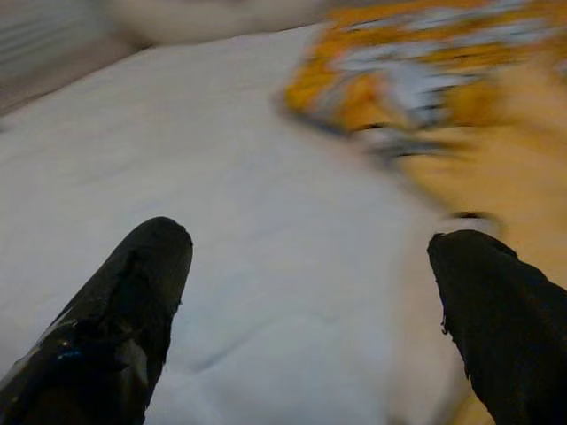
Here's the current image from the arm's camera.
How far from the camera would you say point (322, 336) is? about 28.7 cm
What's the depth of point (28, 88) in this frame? about 101.4 cm
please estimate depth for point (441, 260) about 9.8 cm
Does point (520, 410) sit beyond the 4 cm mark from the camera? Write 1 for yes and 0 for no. 1
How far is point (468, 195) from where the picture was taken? about 29.5 cm
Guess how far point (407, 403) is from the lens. about 24.2 cm
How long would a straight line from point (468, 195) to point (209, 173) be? about 34.6 cm
